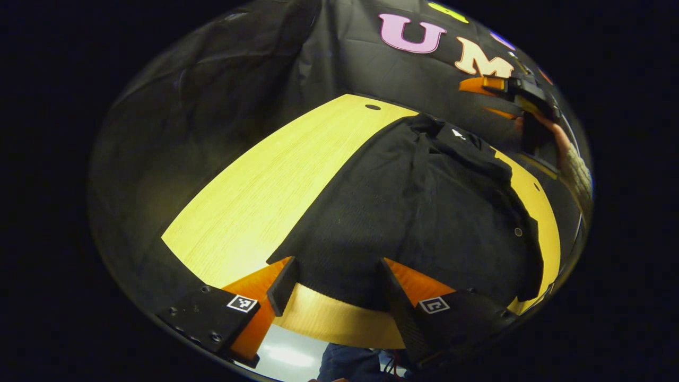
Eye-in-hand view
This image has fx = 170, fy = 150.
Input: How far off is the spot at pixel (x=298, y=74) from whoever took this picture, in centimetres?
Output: Approx. 59.4 cm.
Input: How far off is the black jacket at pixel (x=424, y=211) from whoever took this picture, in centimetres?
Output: Approx. 17.8 cm.
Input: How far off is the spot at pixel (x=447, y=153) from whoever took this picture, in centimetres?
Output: Approx. 27.6 cm.
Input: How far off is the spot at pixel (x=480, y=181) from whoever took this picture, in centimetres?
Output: Approx. 23.7 cm.
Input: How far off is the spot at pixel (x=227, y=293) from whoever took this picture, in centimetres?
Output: Approx. 6.2 cm.
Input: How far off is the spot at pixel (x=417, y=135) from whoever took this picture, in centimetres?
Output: Approx. 30.6 cm.
